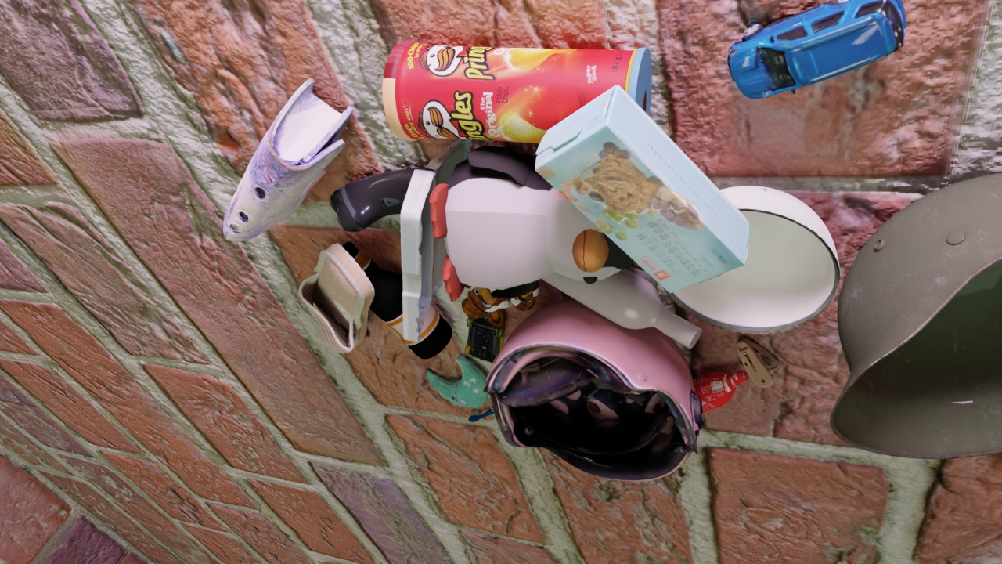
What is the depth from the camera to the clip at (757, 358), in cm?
78.8
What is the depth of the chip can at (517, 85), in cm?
60.9
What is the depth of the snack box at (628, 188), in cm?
56.2
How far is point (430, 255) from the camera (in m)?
0.720
